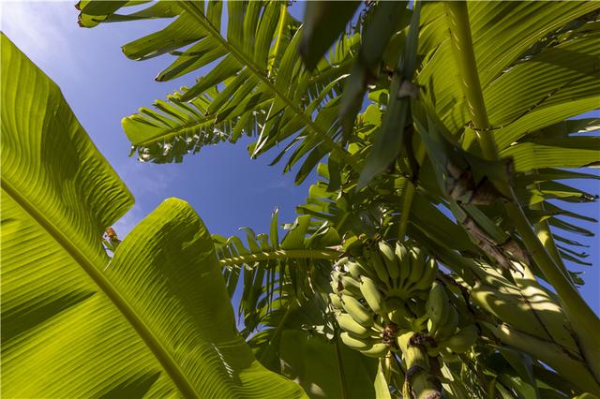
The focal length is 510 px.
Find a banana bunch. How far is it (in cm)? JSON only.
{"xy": [381, 296], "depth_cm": 141.4}
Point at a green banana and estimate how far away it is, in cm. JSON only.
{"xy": [437, 308], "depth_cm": 130.7}
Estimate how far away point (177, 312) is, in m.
1.407
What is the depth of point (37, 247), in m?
1.263
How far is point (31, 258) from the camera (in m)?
1.264
